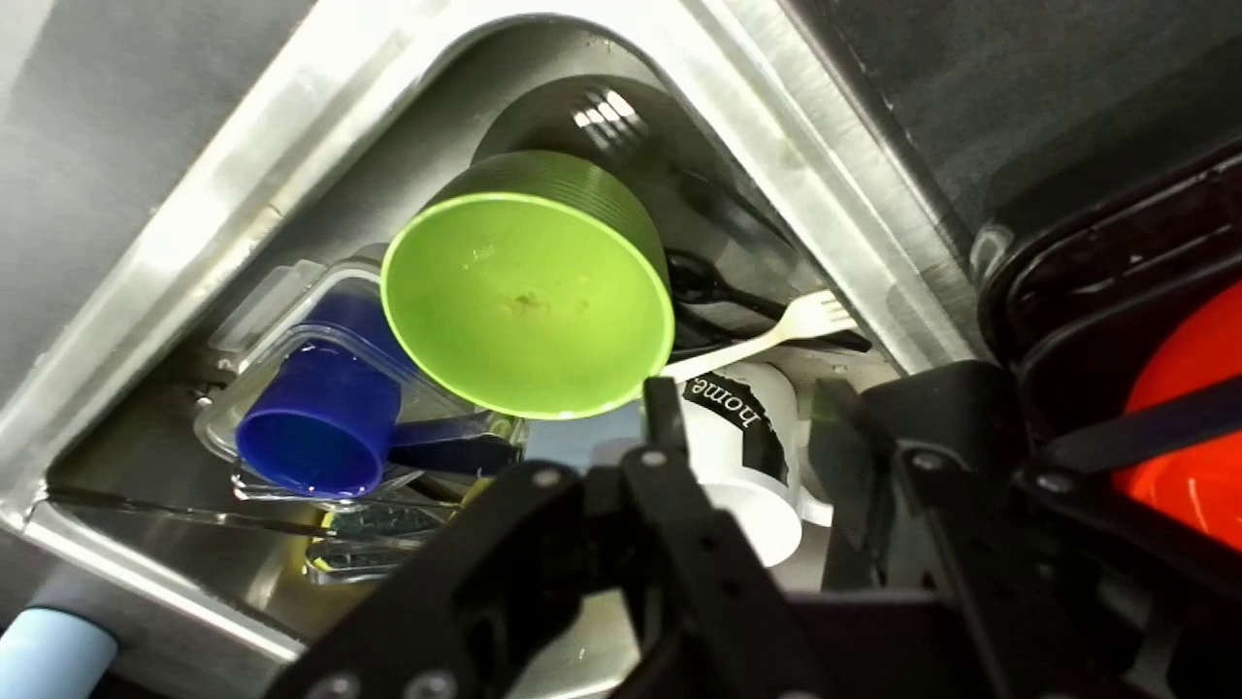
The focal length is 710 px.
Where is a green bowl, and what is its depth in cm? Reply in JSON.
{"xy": [529, 307], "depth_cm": 39.7}
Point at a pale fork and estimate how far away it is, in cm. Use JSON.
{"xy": [781, 330], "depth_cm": 42.6}
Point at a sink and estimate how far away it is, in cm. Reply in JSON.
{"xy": [816, 166], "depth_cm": 23.1}
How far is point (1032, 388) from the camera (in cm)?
18.6
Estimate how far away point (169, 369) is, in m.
0.496
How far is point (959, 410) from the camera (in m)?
0.194
